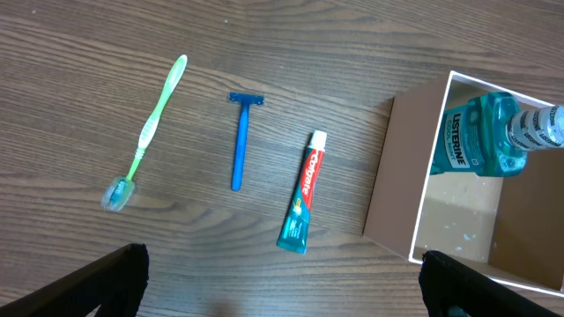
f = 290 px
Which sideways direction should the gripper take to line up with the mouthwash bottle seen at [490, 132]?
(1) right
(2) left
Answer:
(1)
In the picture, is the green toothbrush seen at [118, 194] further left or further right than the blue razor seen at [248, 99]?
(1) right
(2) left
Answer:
(2)
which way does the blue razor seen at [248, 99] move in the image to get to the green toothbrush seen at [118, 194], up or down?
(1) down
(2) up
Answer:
(1)
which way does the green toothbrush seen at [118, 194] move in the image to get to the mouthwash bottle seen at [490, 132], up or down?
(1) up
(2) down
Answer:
(1)
